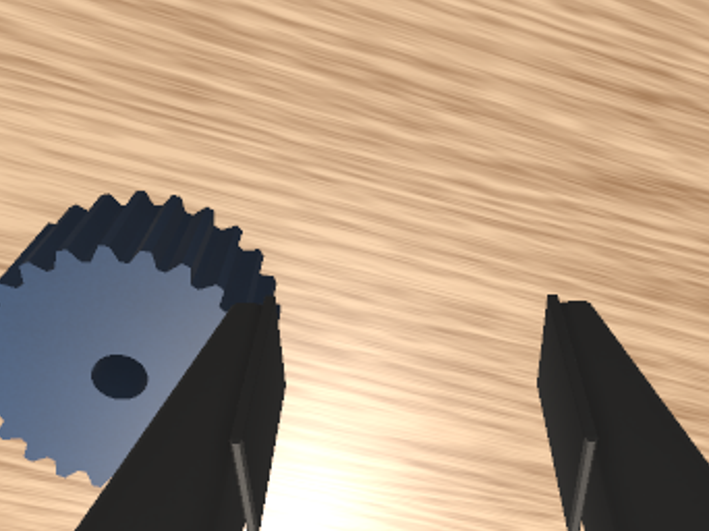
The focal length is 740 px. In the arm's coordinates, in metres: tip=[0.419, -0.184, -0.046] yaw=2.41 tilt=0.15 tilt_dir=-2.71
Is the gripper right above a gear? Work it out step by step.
Gear: at (100, 316)
Going straight down, the gripper lands at: (394, 205)
Offset right in the image: about -0.052 m
Offset up in the image: about -0.009 m
Image right, in the arm's axes = (cos(yaw), sin(yaw)) = (cos(2.41), sin(2.41)) = (-0.744, 0.668)
Image up, in the arm's axes = (-sin(yaw), cos(yaw)) = (-0.668, -0.744)
Move = offset right * image right + offset up * image up = -0.052 * (-0.744, 0.668) + (-0.009) * (-0.668, -0.744) = (0.045, -0.028) m
New position = tip + move = (0.419, -0.184) + (0.045, -0.028) = (0.464, -0.212) m
Length of the move = sqrt(0.045^2 + (-0.028)^2) = 0.053 m
Lined up (within 0.02 m)? 0.053 >= 0.02, so no
